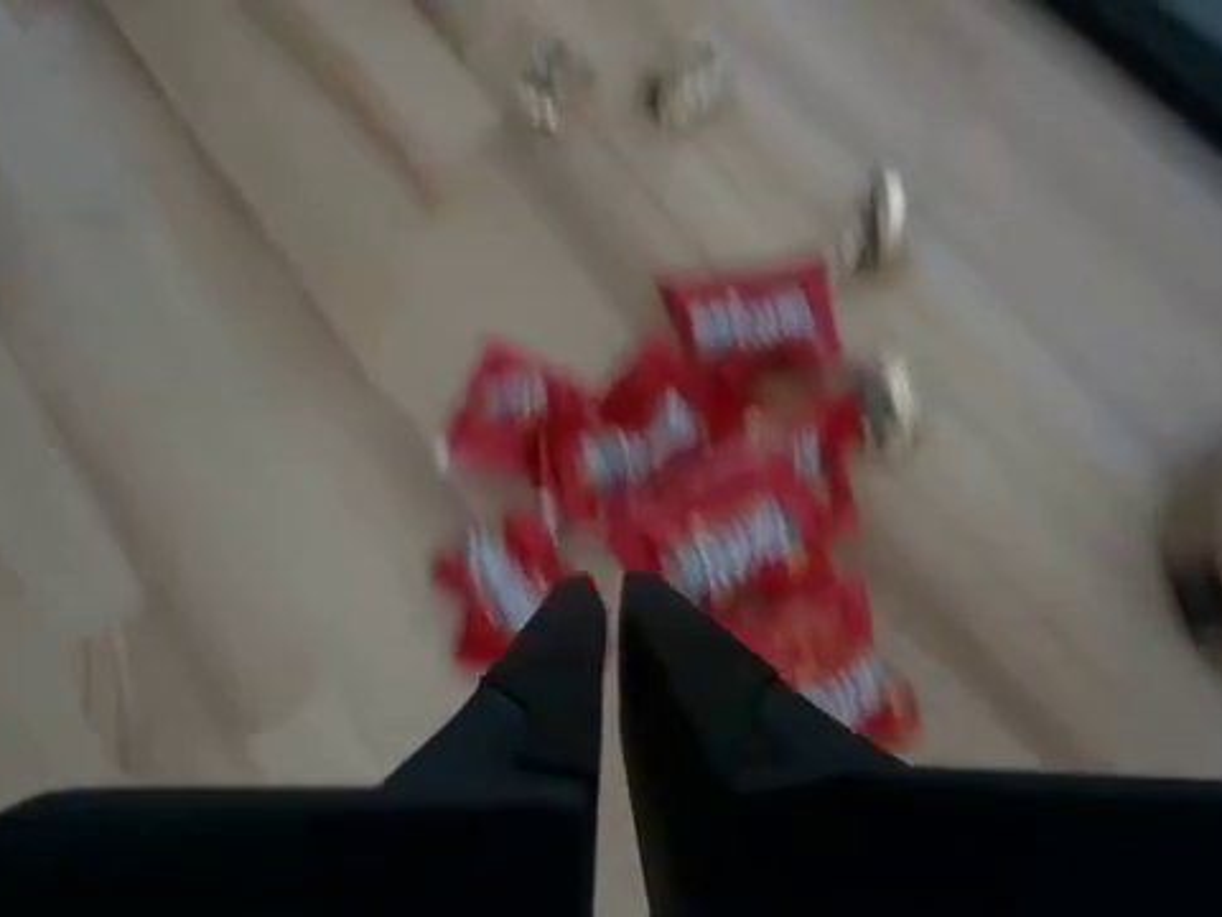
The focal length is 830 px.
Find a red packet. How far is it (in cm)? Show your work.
Pixel: (497, 571)
Opposite edges: (459, 605), (560, 563)
Apparent size = sqrt((560 - 459)**2 + (605 - 563)**2) = 109 px
Physical size ~ 4.7 cm
Depth = focal length * physical size / apparent size = 830 * 4.7 / 109 = 35.8 cm
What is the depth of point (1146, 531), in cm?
34.4
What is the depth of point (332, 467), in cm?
38.0
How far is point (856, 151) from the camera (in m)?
0.404
